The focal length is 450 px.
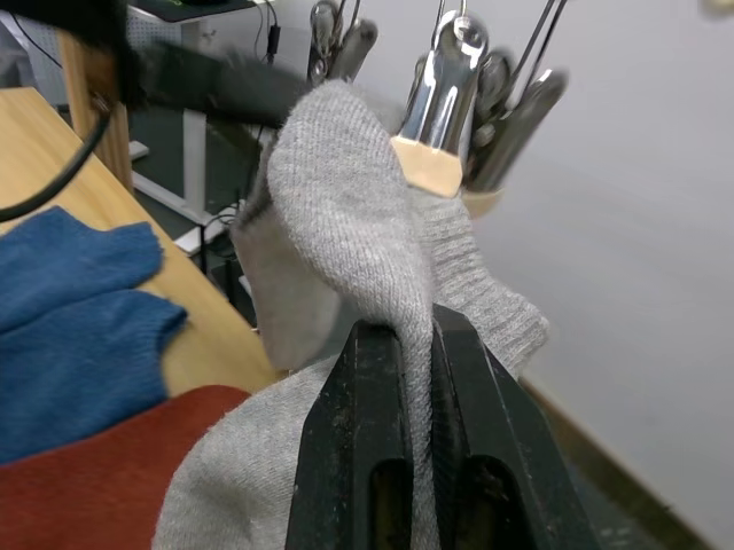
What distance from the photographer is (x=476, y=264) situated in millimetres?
121

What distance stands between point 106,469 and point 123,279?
0.132 meters

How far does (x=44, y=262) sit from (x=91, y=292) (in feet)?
0.135

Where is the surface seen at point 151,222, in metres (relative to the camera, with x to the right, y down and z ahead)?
(-0.167, -0.038, 0.345)

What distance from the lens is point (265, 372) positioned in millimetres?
270

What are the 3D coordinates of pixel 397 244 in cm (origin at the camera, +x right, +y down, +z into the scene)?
(0.6, -0.5, 8.8)

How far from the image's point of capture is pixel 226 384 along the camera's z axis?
25.8cm

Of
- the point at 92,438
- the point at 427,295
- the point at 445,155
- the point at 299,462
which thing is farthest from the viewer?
the point at 92,438

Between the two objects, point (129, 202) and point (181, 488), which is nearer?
point (181, 488)

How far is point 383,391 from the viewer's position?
67 mm

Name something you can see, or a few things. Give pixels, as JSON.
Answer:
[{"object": "clip", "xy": [443, 110]}]

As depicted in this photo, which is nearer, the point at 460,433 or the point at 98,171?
the point at 460,433

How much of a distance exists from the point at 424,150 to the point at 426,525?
0.097 meters

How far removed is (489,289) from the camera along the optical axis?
119 millimetres

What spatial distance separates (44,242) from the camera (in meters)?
0.301

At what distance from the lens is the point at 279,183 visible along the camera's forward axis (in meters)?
0.093

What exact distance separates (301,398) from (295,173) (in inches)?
1.85

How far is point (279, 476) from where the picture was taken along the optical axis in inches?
3.45
